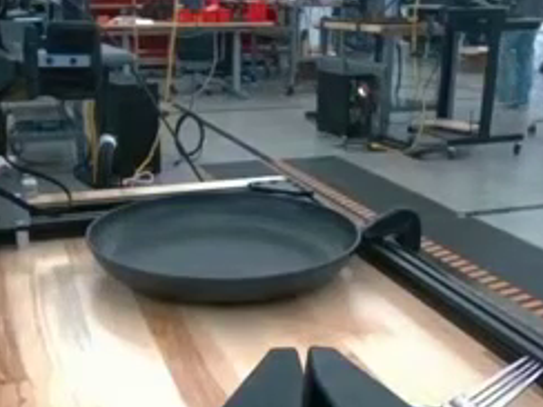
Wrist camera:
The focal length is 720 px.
In this photo, of the spot at (x=190, y=241) and the spot at (x=508, y=207), the more distant one is the spot at (x=508, y=207).
The camera is separated from the spot at (x=219, y=285) by 55.5cm.
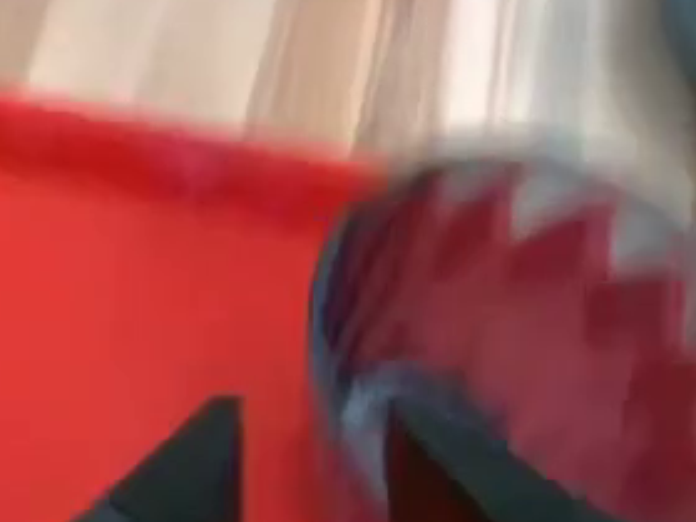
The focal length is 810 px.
In this photo, of the spot at (x=461, y=488) and the spot at (x=346, y=43), the more distant one is the spot at (x=346, y=43).
The camera is separated from the spot at (x=567, y=505) by 7.6cm.
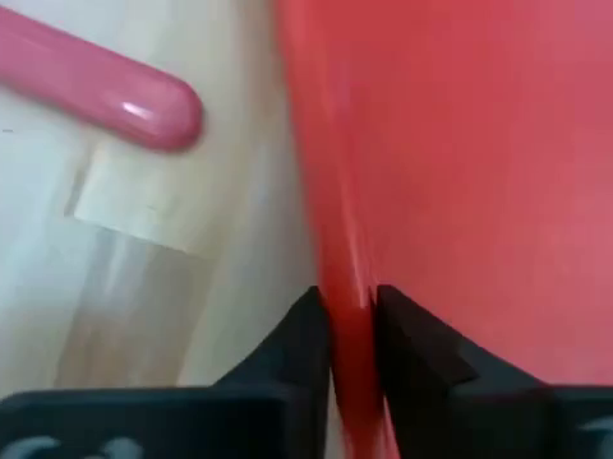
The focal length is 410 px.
In this photo, of the spot at (x=86, y=265) and the spot at (x=553, y=36), the more distant one is the spot at (x=553, y=36).
The camera is separated from the spot at (x=419, y=374) by 7.0cm.
